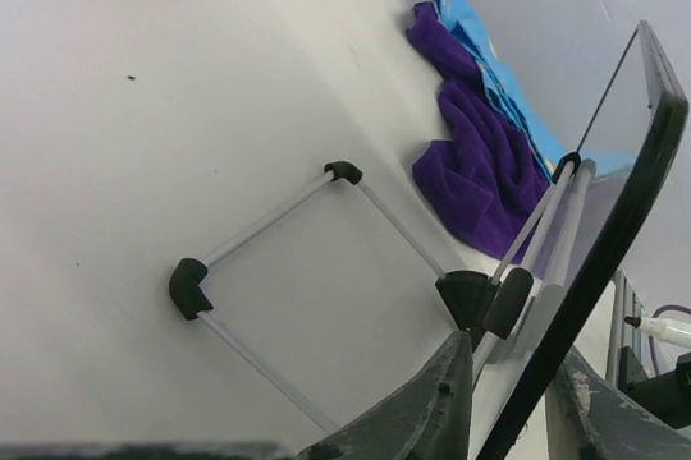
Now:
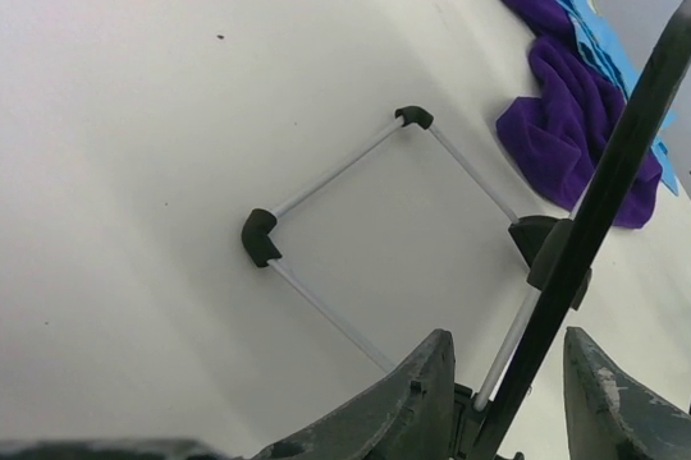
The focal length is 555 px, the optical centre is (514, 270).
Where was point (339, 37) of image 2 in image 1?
[258, 78]
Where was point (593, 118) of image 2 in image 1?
[501, 160]
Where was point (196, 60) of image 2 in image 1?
[110, 100]
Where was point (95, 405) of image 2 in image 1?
out of view
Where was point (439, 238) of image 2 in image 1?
[365, 282]
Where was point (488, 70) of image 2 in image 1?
[402, 113]
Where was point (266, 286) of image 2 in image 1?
[196, 340]
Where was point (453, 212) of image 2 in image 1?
[377, 255]
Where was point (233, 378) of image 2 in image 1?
hidden
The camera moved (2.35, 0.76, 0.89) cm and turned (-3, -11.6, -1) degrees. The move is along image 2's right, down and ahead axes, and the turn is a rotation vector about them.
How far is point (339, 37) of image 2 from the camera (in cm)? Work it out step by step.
Match in image 1: (258, 78)
Lens distortion: small
Without the rotation = (258, 78) rotated by (3, 11.6, 1) degrees = (384, 56)
Disparity in x = 384 - 339 = 45 px
Pixels from centre = 384 - 514 = -130 px
Depth = (focal length × move right - pixels from centre × move ahead) / disparity = (555 × 2.35 - (-130) × 0.89) / 45 = (1304.25 - (-115.7)) / 45 = 1419.95 / 45 = 31.6 cm
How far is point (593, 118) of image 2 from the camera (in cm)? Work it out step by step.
Match in image 1: (501, 160)
Lens distortion: small
Without the rotation = (501, 160) rotated by (3, 11.6, 1) degrees = (617, 128)
Disparity in x = 617 - 593 = 24 px
Pixels from centre = 617 - 514 = 103 px
Depth = (focal length × move right - pixels from centre × move ahead) / disparity = (555 × 2.35 - 103 × 0.89) / 24 = (1304.25 - 91.67) / 24 = 1212.58 / 24 = 50.5 cm
